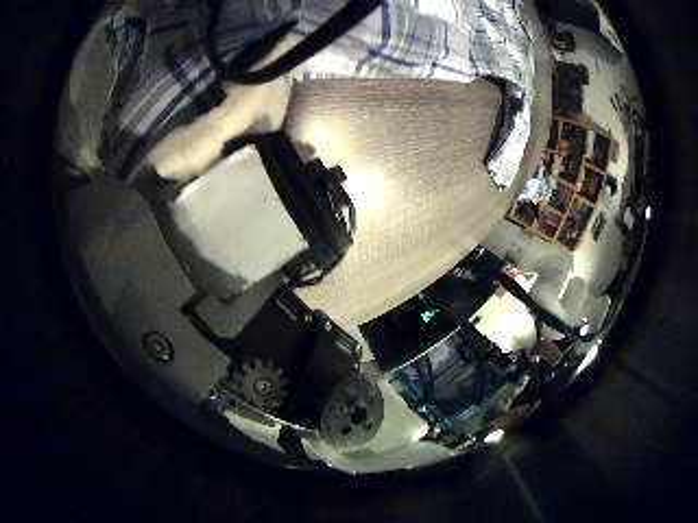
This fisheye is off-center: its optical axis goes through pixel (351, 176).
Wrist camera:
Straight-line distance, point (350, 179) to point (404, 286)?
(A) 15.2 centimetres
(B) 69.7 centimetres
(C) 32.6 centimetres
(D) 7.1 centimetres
A

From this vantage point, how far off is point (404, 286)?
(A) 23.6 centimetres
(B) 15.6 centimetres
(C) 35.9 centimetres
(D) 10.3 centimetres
B

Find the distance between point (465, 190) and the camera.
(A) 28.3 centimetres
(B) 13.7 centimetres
B

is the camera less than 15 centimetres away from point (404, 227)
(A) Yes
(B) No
A

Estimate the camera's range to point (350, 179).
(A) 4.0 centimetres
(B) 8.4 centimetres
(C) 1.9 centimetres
B

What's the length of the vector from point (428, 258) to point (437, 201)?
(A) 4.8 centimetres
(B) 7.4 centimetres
B

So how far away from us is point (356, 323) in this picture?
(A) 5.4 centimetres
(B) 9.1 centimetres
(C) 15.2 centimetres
C

